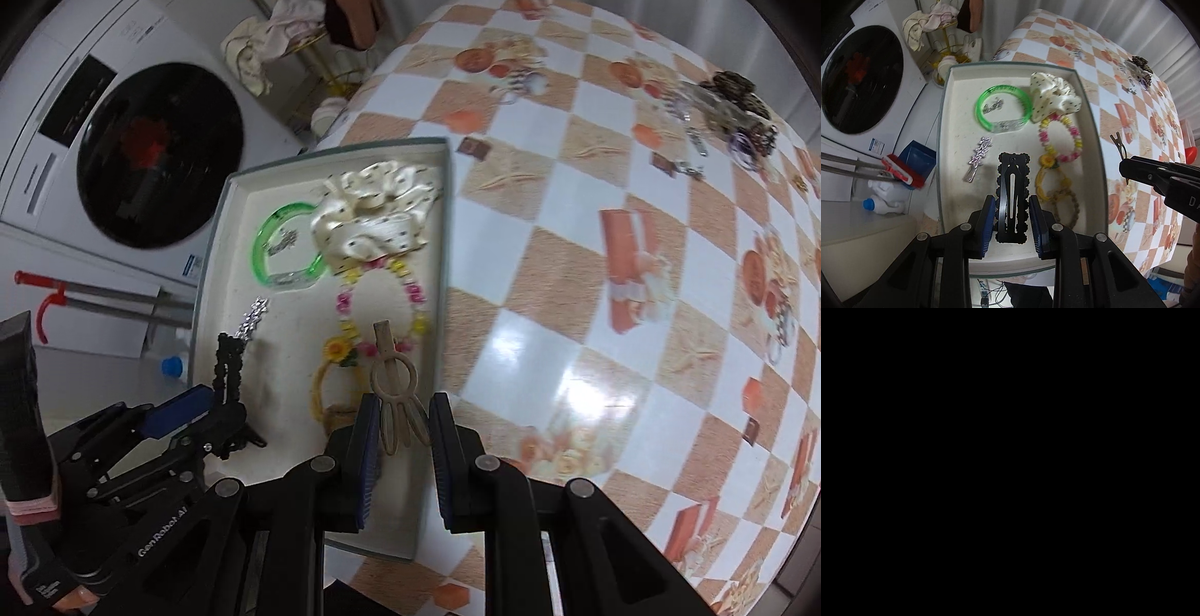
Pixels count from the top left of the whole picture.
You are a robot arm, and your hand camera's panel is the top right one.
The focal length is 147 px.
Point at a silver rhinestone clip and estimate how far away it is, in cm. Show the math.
Pixel: (978, 156)
Edge pixels: (966, 181), (987, 137)
Apparent size = sqrt((987 - 966)^2 + (181 - 137)^2) = 49 px
True size: about 6.4 cm
Distance from the camera = focal length * true size / apparent size = 147 * 6.4 / 49 = 19.2 cm
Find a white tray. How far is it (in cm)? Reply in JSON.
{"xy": [944, 142], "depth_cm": 17.1}
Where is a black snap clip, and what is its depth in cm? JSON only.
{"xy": [1012, 196], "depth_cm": 12.2}
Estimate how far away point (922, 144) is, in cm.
73.7
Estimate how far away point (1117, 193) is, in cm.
20.4
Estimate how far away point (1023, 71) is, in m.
0.21
